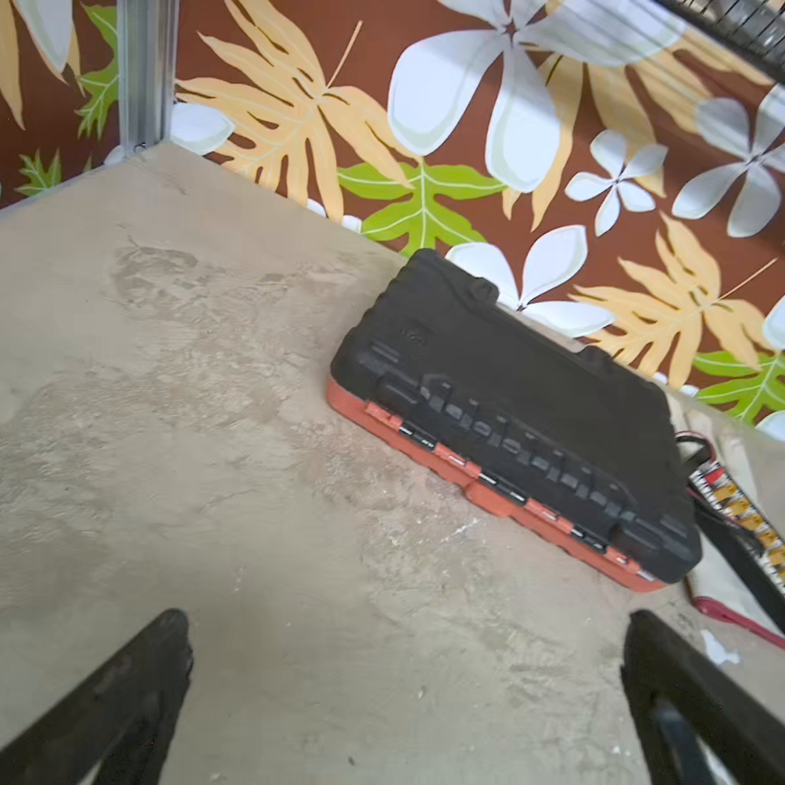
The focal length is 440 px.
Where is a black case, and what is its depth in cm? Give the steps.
Position in the image: (515, 407)
Endpoints: (360, 318), (696, 524)
Apparent size = sqrt((696 - 360)**2 + (524 - 318)**2) = 394 px
True size ~ 25.8 cm
Depth = focal length * true size / apparent size = 440 * 25.8 / 394 = 28.8 cm
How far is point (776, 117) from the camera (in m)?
0.423
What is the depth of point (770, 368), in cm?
57.7
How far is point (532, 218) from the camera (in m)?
0.507
